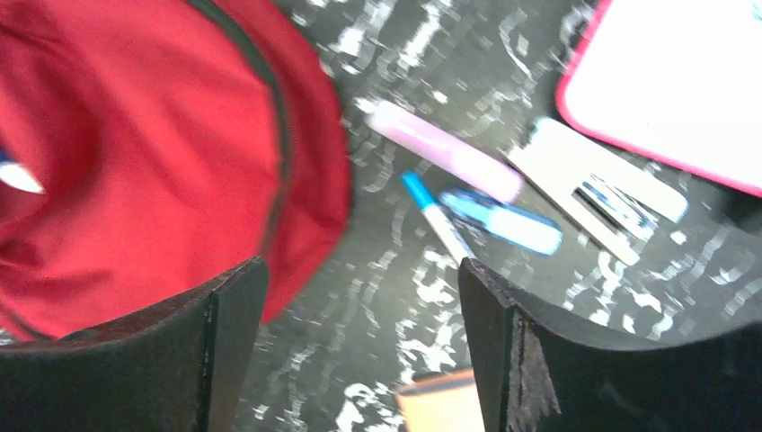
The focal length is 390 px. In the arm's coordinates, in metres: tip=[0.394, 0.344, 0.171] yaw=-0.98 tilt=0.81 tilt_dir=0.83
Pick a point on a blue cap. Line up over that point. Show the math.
Blue cap: pixel (411, 180)
Spot straight below the gripper: (418, 224)
Error right in the picture ≈ -0.004 m
Error up in the picture ≈ 0.034 m
Picture right, in the arm's axes = (cos(yaw), sin(yaw)) = (cos(-0.98), sin(-0.98)) = (0.557, -0.830)
Picture up, in the arm's axes = (-sin(yaw), cos(yaw)) = (0.830, 0.557)
Move = error right × picture right + error up × picture up = -0.004 × (0.557, -0.830) + 0.034 × (0.830, 0.557) = (0.026, 0.022) m
Goal = tip + move = (0.394, 0.344) + (0.026, 0.022) = (0.420, 0.366) m
Length of the move = √(0.026² + 0.022²) = 0.034 m
Lined up before the move (within 0.02 m)? 0.034 ≥ 0.02, so no
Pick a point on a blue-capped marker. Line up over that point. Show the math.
Blue-capped marker: pixel (440, 220)
Spot straight below the gripper: (418, 224)
Error right in the picture ≈ 0.018 m
Error up in the picture ≈ 0.004 m
Picture right, in the arm's axes = (cos(yaw), sin(yaw)) = (cos(-0.98), sin(-0.98)) = (0.557, -0.830)
Picture up, in the arm's axes = (-sin(yaw), cos(yaw)) = (0.830, 0.557)
Move = error right × picture right + error up × picture up = 0.018 × (0.557, -0.830) + 0.004 × (0.830, 0.557) = (0.013, -0.013) m
Goal = tip + move = (0.394, 0.344) + (0.013, -0.013) = (0.407, 0.331) m
Length of the move = √(0.013² + (-0.013)²) = 0.018 m
Lined up before the move (within 0.02 m)? 0.018 < 0.02, so yes
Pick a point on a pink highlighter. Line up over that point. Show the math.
Pink highlighter: pixel (477, 168)
Spot straight below the gripper: (418, 224)
Error right in the picture ≈ 0.043 m
Error up in the picture ≈ 0.041 m
Picture right, in the arm's axes = (cos(yaw), sin(yaw)) = (cos(-0.98), sin(-0.98)) = (0.557, -0.830)
Picture up, in the arm's axes = (-sin(yaw), cos(yaw)) = (0.830, 0.557)
Move = error right × picture right + error up × picture up = 0.043 × (0.557, -0.830) + 0.041 × (0.830, 0.557) = (0.058, -0.013) m
Goal = tip + move = (0.394, 0.344) + (0.058, -0.013) = (0.452, 0.331) m
Length of the move = √(0.058² + (-0.013)²) = 0.059 m
Lined up before the move (within 0.02 m)? 0.059 ≥ 0.02, so no
